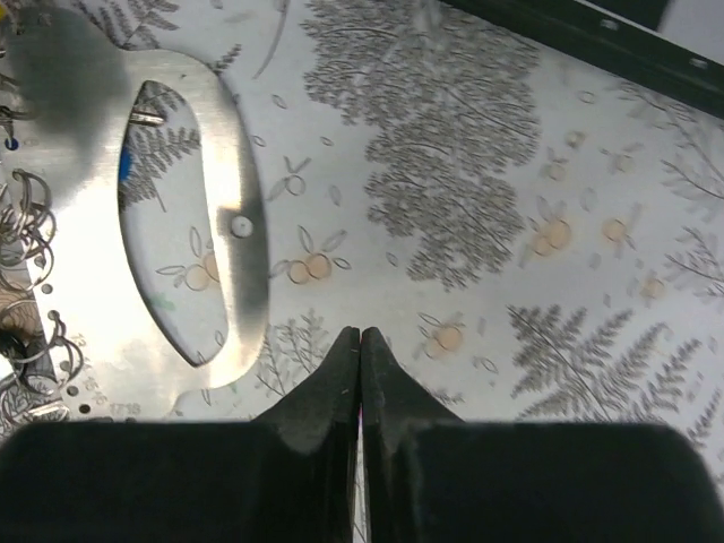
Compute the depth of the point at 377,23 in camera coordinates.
approximately 0.172 metres
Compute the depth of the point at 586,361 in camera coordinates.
approximately 0.209 metres
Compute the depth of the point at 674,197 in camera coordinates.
approximately 0.197 metres
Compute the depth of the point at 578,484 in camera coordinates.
approximately 0.031 metres
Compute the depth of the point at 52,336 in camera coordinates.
approximately 0.180 metres
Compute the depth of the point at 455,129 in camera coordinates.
approximately 0.182 metres
